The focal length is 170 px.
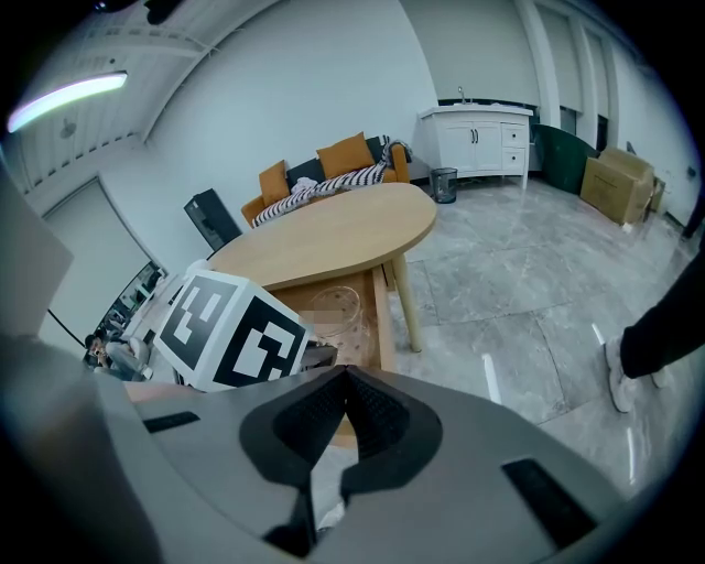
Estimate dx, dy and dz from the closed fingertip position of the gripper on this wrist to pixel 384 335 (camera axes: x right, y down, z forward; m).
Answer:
(0.060, 0.018, 0.126)

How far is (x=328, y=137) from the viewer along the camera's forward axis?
1.46 meters

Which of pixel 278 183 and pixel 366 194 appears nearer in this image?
pixel 366 194

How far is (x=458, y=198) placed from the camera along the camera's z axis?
125.9 centimetres

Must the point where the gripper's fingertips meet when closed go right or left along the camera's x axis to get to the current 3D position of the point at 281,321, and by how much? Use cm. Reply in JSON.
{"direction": "left", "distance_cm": 3.8}

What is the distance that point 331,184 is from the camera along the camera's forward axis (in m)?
1.34

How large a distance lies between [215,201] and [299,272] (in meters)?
2.82

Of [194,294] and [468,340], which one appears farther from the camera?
[468,340]

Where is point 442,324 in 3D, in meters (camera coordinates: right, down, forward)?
(0.367, 0.149, 0.592)

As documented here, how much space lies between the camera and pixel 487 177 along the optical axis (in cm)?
138.8

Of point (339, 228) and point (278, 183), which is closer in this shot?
point (339, 228)

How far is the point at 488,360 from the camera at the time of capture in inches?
17.19

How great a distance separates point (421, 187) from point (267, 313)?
2150 millimetres

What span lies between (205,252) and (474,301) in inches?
152.04

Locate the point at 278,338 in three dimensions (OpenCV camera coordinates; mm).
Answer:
(-46, 35, 103)

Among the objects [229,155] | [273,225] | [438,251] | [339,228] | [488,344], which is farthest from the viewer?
[229,155]

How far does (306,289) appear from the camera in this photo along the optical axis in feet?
1.38

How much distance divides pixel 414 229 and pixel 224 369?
1.014ft

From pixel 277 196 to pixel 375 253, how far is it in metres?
1.94

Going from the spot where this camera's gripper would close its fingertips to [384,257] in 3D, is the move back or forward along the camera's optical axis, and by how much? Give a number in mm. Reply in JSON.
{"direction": "forward", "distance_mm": 148}

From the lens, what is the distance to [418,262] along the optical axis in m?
0.87

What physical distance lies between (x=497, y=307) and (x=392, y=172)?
3.941 feet

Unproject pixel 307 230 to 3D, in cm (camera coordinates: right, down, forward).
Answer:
(-11.0, -15.2, 43.8)

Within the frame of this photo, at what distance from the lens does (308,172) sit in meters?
1.66

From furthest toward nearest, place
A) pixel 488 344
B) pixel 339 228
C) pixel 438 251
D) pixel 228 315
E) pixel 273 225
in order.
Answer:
pixel 438 251
pixel 273 225
pixel 488 344
pixel 339 228
pixel 228 315

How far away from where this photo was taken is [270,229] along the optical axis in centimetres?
60.2

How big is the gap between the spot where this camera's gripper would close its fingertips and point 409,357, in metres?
0.54
